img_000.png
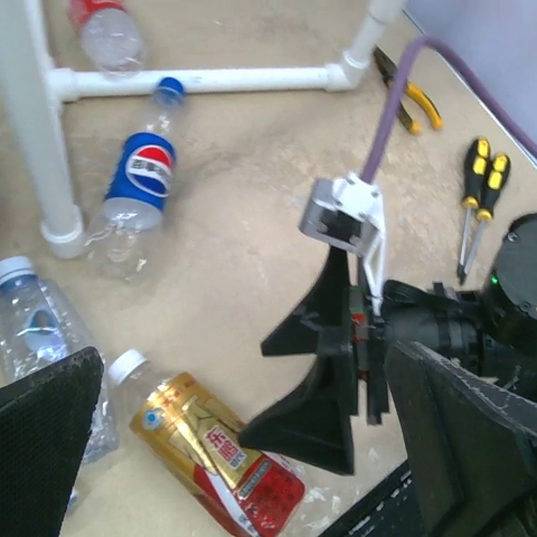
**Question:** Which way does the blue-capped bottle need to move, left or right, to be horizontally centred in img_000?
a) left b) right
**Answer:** b

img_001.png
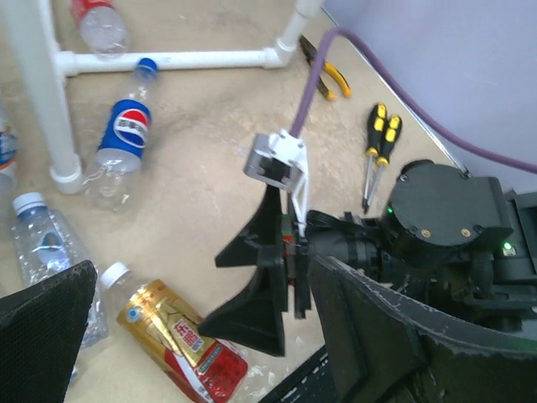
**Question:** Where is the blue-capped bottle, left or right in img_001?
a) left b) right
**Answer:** a

